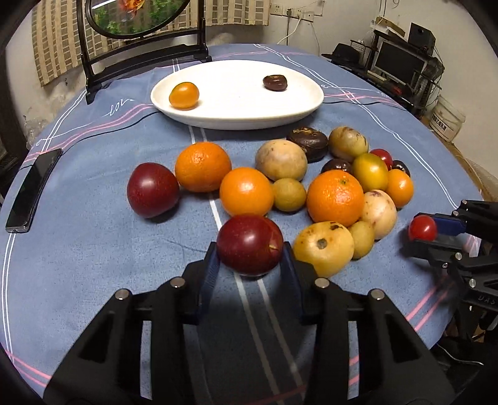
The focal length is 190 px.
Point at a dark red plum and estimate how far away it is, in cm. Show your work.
Position in the image: (249, 240)
Opposite edges: (217, 239), (282, 250)
Apparent size = √((282 - 217)² + (250 - 239)²) = 66 px
Actual size ≈ 3.7 cm
Distance from the camera = focal length × actual size / apparent size = 190 × 3.7 / 66 = 10.7 cm
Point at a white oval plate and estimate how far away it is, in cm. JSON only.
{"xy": [237, 122], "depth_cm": 17.7}
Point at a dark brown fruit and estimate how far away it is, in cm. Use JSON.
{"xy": [274, 83], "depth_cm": 27.1}
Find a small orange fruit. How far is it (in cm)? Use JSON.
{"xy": [184, 95], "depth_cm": 21.6}
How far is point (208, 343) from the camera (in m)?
0.086
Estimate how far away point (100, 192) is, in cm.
15.0
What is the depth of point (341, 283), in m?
0.112
